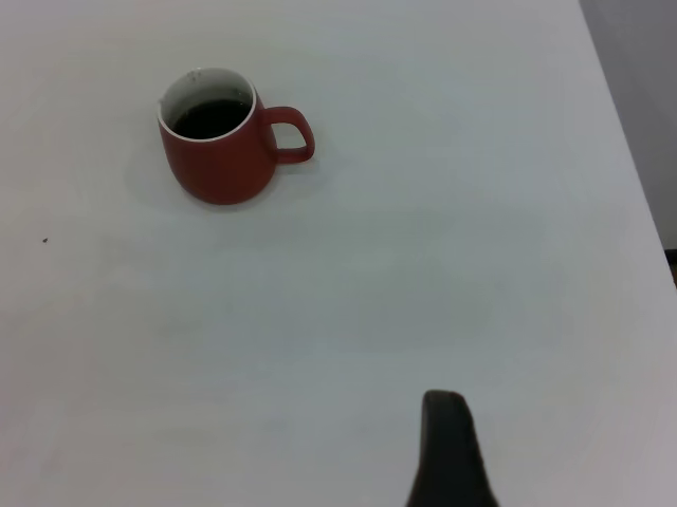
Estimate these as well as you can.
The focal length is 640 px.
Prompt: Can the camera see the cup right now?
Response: Yes

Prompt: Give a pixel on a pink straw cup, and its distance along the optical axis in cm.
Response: Pink straw cup not found

